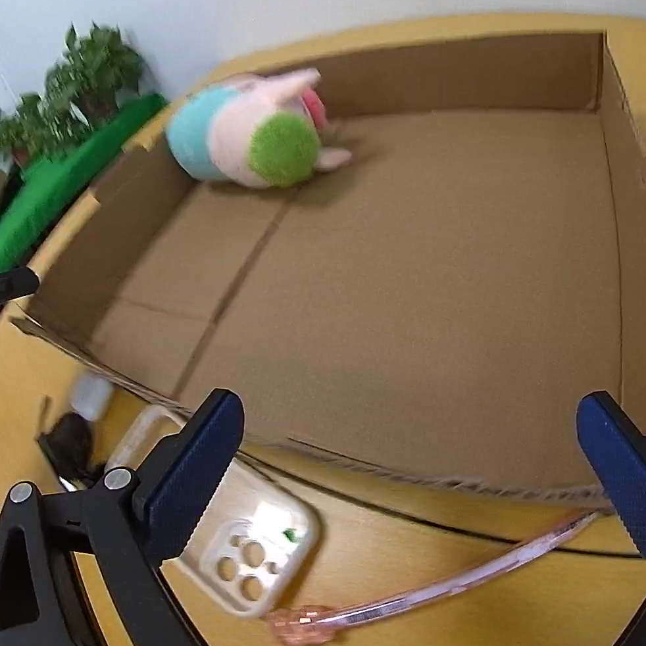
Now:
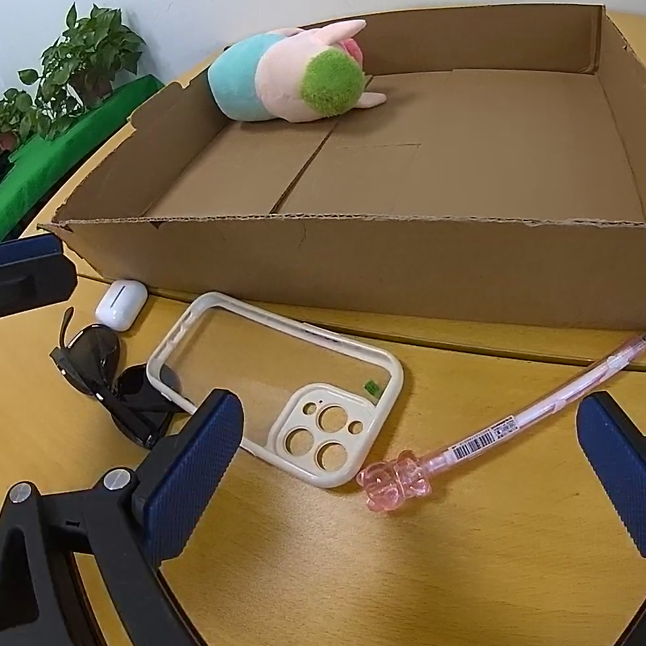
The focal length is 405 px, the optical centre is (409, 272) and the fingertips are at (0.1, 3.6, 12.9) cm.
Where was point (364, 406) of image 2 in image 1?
[281, 550]
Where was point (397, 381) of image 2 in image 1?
[311, 533]
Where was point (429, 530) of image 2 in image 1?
out of view
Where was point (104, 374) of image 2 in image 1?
[78, 462]
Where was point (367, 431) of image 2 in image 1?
[282, 575]
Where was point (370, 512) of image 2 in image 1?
[279, 645]
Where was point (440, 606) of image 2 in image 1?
out of view
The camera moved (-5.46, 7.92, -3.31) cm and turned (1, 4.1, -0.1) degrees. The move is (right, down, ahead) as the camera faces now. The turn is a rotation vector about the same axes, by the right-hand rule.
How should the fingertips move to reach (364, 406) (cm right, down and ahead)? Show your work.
Match in image 1: (281, 550)
Lens distortion: too large to triangulate
Depth ≈ 18.7 cm
Right of the camera ≈ -2.2 cm
Down from the camera ≈ 6.4 cm
From the fingertips = (right, down, depth) − fingertips = (-2.2, 6.4, 18.7) − (0.1, 3.6, 12.9) = (-2.3, 2.8, 5.8) cm
Is that point where the fingertips would close? no
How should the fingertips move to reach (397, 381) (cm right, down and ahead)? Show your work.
Match in image 1: (311, 533)
Lens distortion: too large to triangulate
Depth ≈ 18.8 cm
Right of the camera = (x − centre x) × depth ÷ focal length = (397 − 409) × 18.8 ÷ 405 = -0.6 cm
Down from the camera = (y − centre y) × depth ÷ focal length = (381 − 272) × 18.8 ÷ 405 = 5.1 cm
From the fingertips = (right, down, depth) − fingertips = (-0.6, 5.1, 18.8) − (0.1, 3.6, 12.9) = (-0.7, 1.5, 5.9) cm
Is that point where the fingertips would close? no
